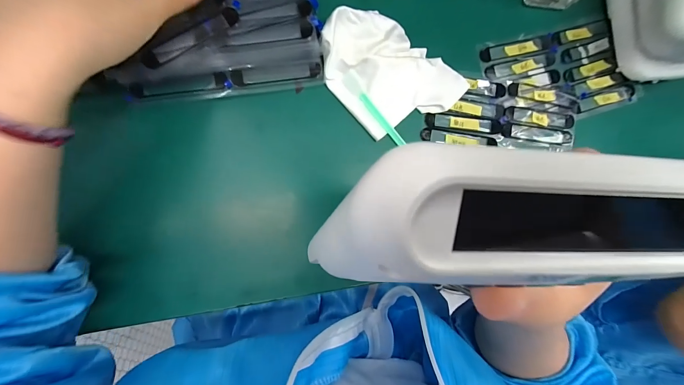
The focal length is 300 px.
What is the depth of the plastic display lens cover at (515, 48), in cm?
31.0
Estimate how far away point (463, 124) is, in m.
0.302
